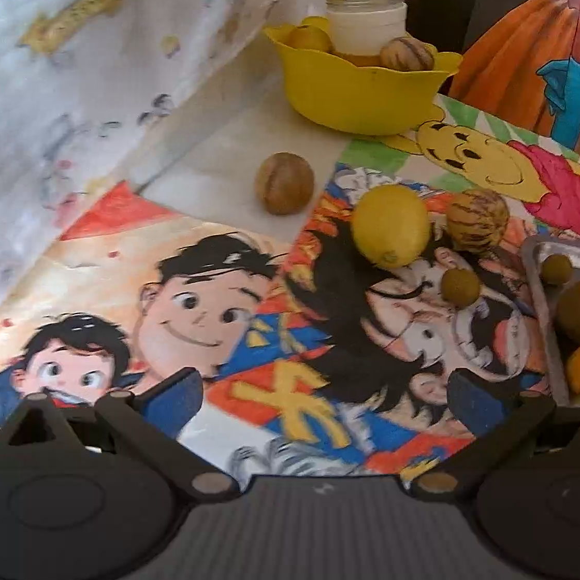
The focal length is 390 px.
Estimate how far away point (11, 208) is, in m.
0.14
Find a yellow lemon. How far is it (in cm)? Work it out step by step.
Pixel: (389, 223)
Edges: (381, 185), (399, 266)
Size in pixels = √((399 - 381)² + (266 - 185)²) = 83 px
True size ≈ 5.7 cm
Distance = focal length × true size / size in pixels = 390 × 5.7 / 83 = 26.8 cm
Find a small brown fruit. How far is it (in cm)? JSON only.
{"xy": [285, 174], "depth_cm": 27.9}
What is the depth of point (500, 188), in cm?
37.5
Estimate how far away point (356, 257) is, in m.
0.28
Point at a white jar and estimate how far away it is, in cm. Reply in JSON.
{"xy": [366, 20], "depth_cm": 30.2}
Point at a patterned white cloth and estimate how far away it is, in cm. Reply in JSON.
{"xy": [55, 36], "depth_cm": 11.9}
